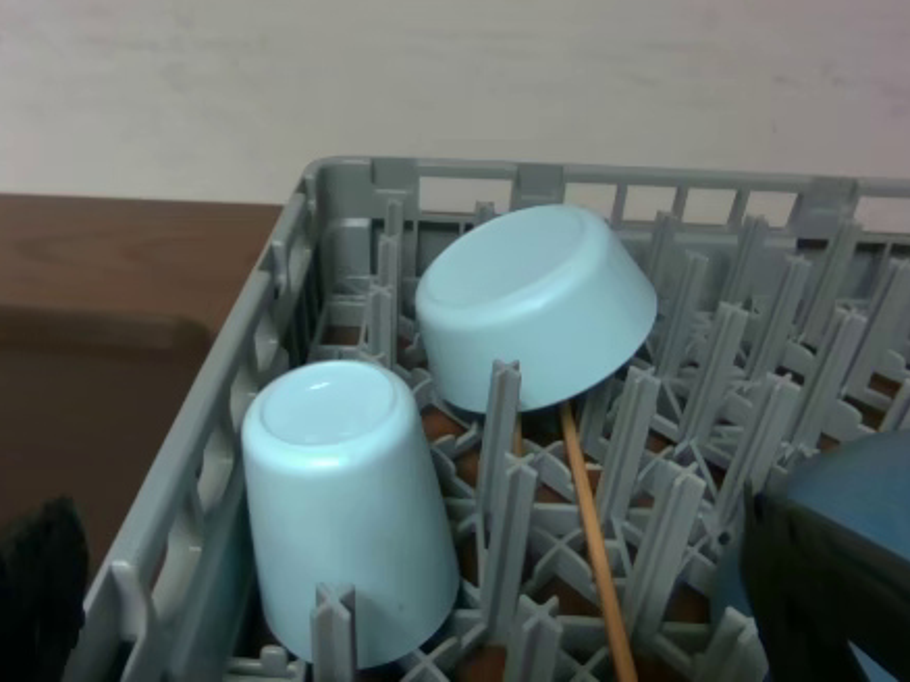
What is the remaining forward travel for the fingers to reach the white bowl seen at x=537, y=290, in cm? About 18.7 centimeters.
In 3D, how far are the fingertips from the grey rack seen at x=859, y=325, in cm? About 30.0 centimeters.
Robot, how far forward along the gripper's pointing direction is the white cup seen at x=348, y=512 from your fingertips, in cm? About 8.4 centimeters.
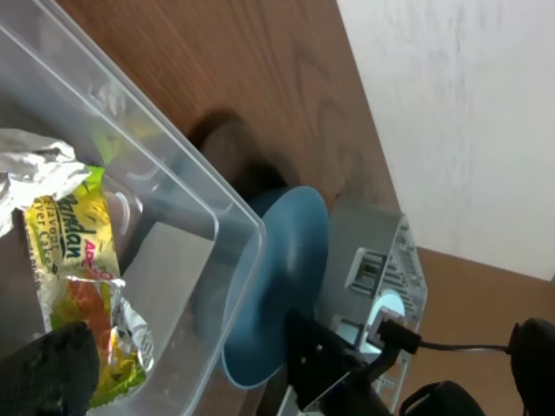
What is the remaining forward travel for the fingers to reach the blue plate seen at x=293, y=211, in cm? About 35.2 centimeters.
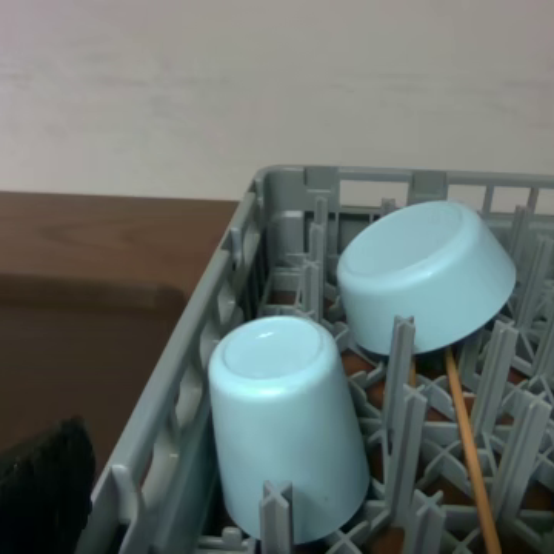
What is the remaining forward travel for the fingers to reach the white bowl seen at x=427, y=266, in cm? About 18.5 centimeters.
